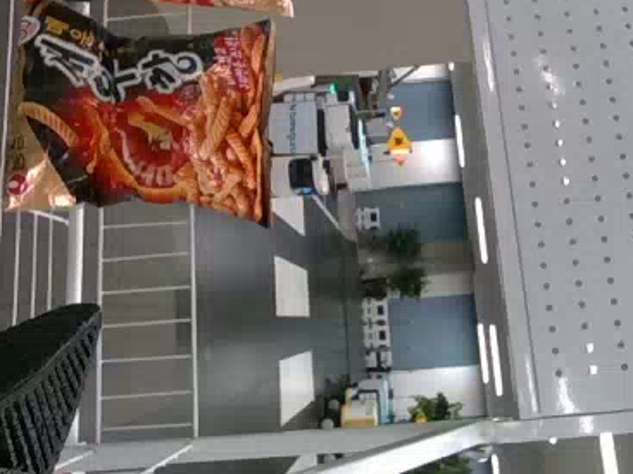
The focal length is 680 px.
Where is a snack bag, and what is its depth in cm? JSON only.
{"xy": [154, 119], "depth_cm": 49.7}
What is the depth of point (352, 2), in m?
1.96
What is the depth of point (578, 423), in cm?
49.6
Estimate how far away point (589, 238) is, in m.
0.53
